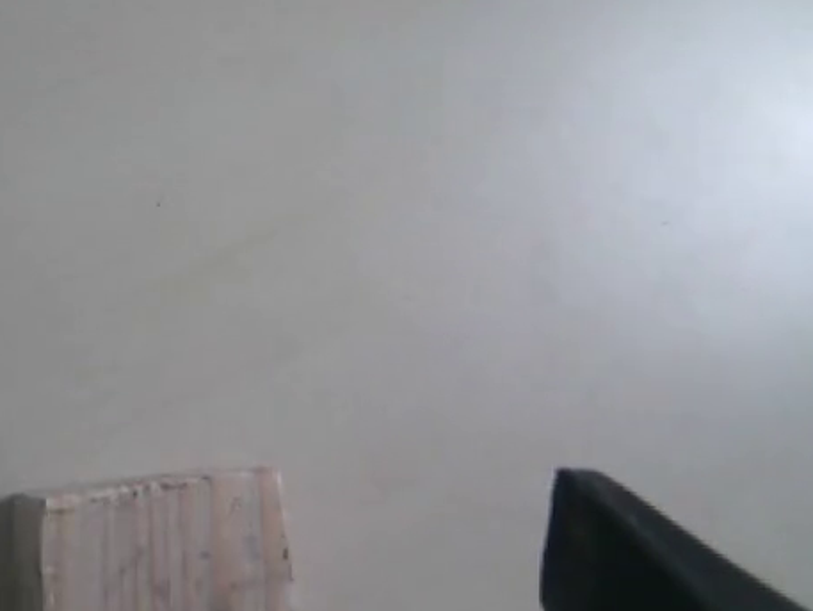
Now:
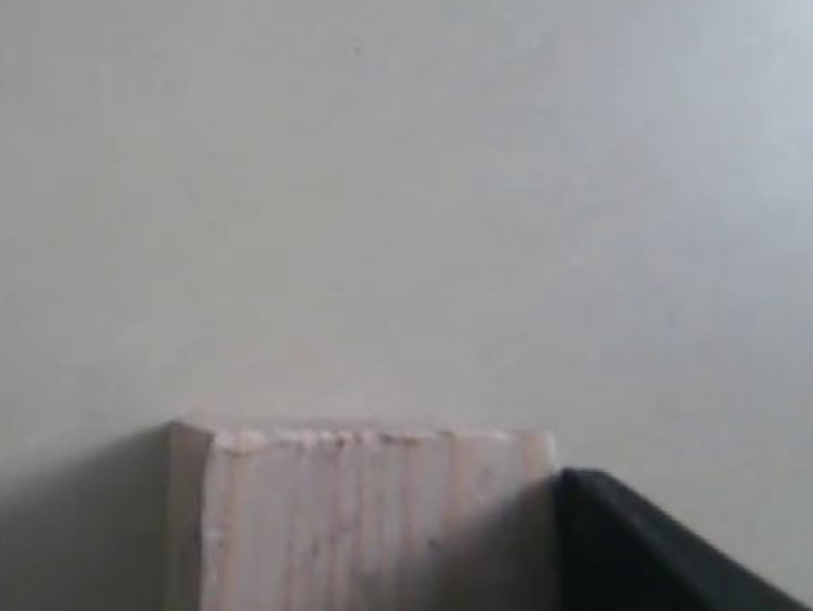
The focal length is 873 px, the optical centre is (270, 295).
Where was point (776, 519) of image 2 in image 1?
[463, 562]
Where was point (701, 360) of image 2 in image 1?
[413, 443]
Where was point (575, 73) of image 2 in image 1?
[330, 230]
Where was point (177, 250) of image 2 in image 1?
[23, 346]
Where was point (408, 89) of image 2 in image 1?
[208, 235]
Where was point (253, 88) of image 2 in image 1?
[91, 228]
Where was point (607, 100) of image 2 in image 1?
[353, 251]
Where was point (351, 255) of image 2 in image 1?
[158, 355]
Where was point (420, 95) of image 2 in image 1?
[217, 239]
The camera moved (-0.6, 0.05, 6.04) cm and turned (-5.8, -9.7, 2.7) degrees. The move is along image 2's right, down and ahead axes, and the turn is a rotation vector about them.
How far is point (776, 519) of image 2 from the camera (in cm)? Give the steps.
Same point in image 1: (463, 562)
Lens distortion: small
Corrected for the turn = (463, 562) rotated by (5.8, 9.7, -2.7) degrees = (629, 466)
Parallax in x = 629 - 776 = -147 px
Pixels from centre = 629 - 270 = 359 px
Depth = (focal length * move right - pixels from centre * move ahead) / parallax = (873 * (-0.6) - 359 * 6.04) / (-147) = (-523.8 - 2168.36) / (-147) = -2692.16 / (-147) = 18.3 cm
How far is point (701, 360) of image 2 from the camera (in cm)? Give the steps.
Same point in image 1: (413, 443)
Lens distortion: small
Corrected for the turn = (413, 443) rotated by (5.8, 9.7, -2.7) degrees = (573, 347)
Parallax in x = 573 - 701 = -128 px
Pixels from centre = 573 - 270 = 303 px
Depth = (focal length * move right - pixels from centre * move ahead) / parallax = (873 * (-0.6) - 303 * 6.04) / (-128) = (-523.8 - 1830.12) / (-128) = -2353.92 / (-128) = 18.4 cm
